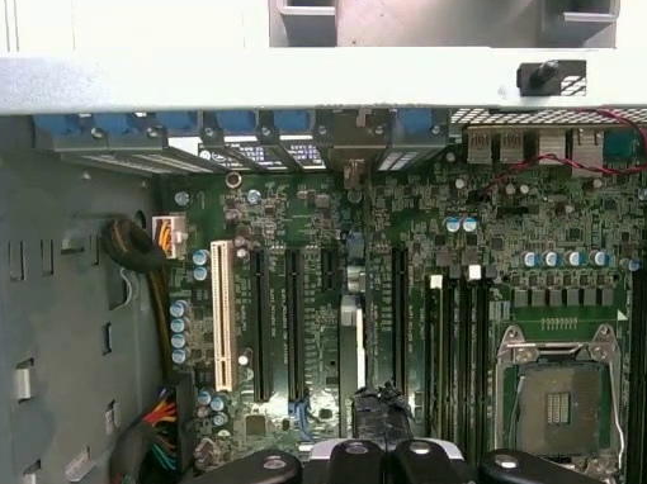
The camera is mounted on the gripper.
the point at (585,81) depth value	5.4in
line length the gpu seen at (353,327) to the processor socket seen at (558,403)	6.0in
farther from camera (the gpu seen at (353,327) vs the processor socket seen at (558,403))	The processor socket
